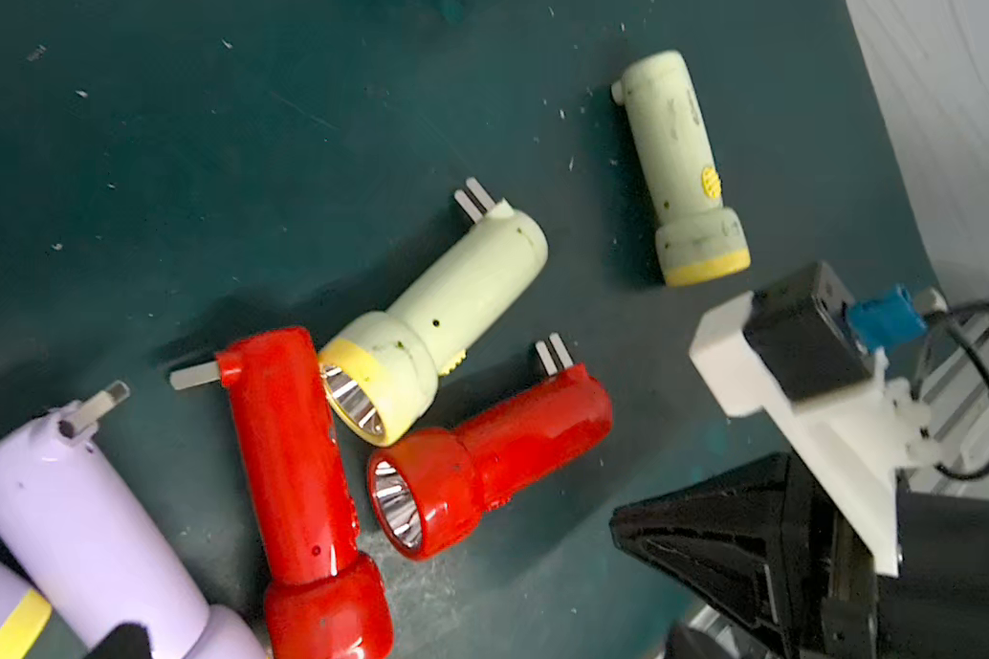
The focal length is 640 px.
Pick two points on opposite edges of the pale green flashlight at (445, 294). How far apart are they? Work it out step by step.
True span ≈ 12.1 cm
Edge pixels: (341, 417), (518, 210)
Span in the image = √((518 - 341)² + (417 - 210)²) = 272 px
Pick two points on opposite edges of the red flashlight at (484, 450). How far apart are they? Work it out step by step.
True span ≈ 11.6 cm
Edge pixels: (381, 521), (592, 378)
Span in the image = √((592 - 381)² + (521 - 378)²) = 255 px
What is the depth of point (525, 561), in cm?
31.6
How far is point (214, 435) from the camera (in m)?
0.26
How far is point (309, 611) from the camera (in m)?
0.23
